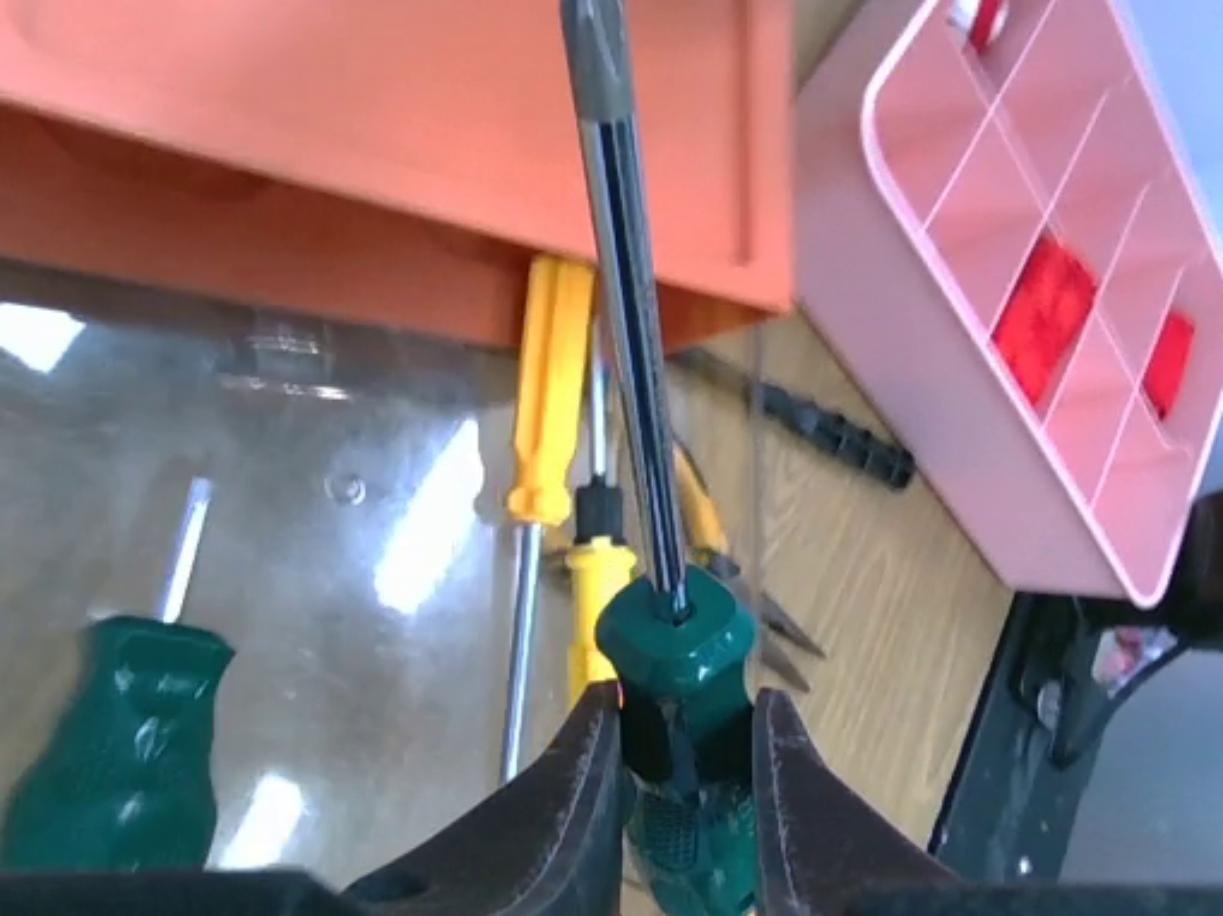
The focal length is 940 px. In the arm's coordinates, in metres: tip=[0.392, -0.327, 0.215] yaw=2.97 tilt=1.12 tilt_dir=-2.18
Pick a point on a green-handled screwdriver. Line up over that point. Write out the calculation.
Green-handled screwdriver: at (678, 659)
Where the gripper would land: (312, 684)
Gap right in the picture ≈ -0.018 m, ignoring height (the point only appears right of the landing spot because of the viewpoint)
Gap up in the picture ≈ 0.007 m
Picture right, in the arm's axes = (cos(yaw), sin(yaw)) = (cos(2.97), sin(2.97)) = (-0.985, 0.171)
Picture up, in the arm's axes = (-sin(yaw), cos(yaw)) = (-0.171, -0.985)
Move = gap right * picture right + gap up * picture up = -0.018 * (-0.985, 0.171) + 0.007 * (-0.171, -0.985) = (0.017, -0.010) m
New position = tip + move = (0.392, -0.327) + (0.017, -0.010) = (0.409, -0.337) m
Distance to move = sqrt(0.017^2 + (-0.010)^2) = 0.01972 m
Lined up to begin with (within 0.02 m)? 0.01972 < 0.02, so yes
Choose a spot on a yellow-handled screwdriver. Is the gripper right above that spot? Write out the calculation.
Yellow-handled screwdriver: at (546, 359)
Where the gripper would land: (312, 684)
Gap right in the picture ≈ 0.024 m
Gap up in the picture ≈ 0.083 m
Picture right, in the arm's axes = (cos(yaw), sin(yaw)) = (cos(2.97), sin(2.97)) = (-0.985, 0.171)
Picture up, in the arm's axes = (-sin(yaw), cos(yaw)) = (-0.171, -0.985)
Move = gap right * picture right + gap up * picture up = 0.024 * (-0.985, 0.171) + 0.083 * (-0.171, -0.985) = (-0.038, -0.078) m
New position = tip + move = (0.392, -0.327) + (-0.038, -0.078) = (0.354, -0.405) m
Distance to move = sqrt((-0.038)^2 + (-0.078)^2) = 0.087 m
Lined up (within 0.02 m)? 0.087 >= 0.02, so no
